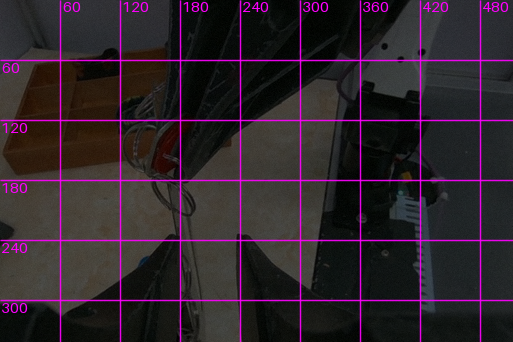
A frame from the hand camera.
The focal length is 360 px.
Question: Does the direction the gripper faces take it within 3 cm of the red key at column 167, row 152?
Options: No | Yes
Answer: No

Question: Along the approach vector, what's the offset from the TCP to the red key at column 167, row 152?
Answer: 1.2 cm

